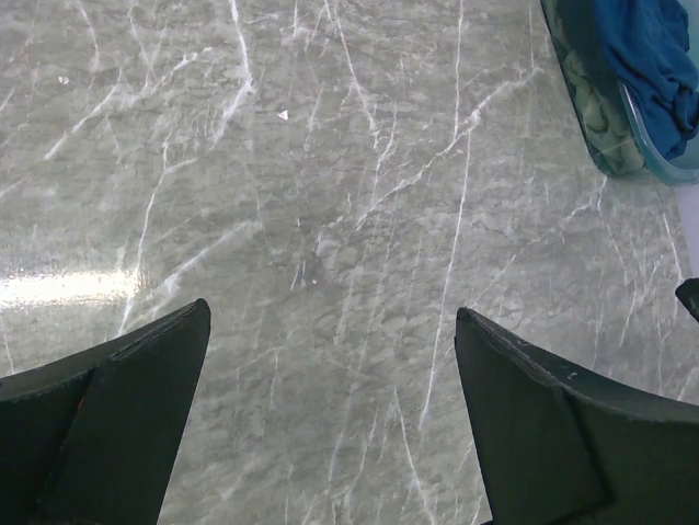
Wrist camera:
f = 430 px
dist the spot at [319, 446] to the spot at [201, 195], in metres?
0.237
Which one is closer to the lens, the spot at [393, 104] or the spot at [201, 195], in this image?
spot at [201, 195]
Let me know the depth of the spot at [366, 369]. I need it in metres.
0.395
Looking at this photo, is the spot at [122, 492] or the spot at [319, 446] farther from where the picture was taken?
spot at [319, 446]
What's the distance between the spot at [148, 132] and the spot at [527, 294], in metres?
0.420
